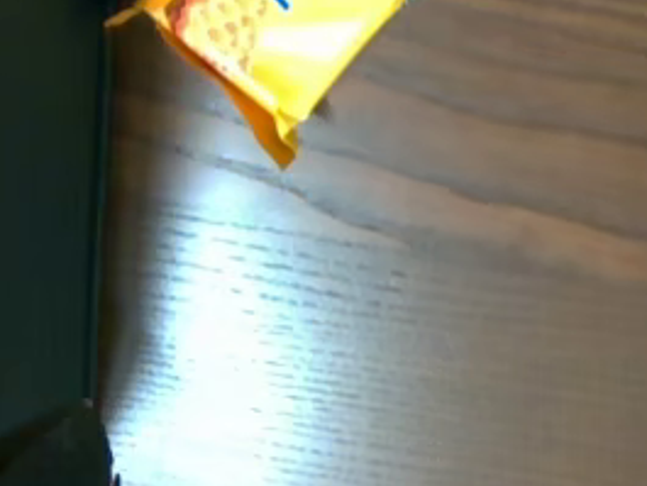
farther from camera (the point at (69,426) vs the point at (562,333)): point at (562,333)
camera depth of the point at (399,162) (cm): 23.6
line length the point at (347,243) to the point at (228,286) (cm): 4.1
estimated depth of the point at (47,396) (cm): 25.0
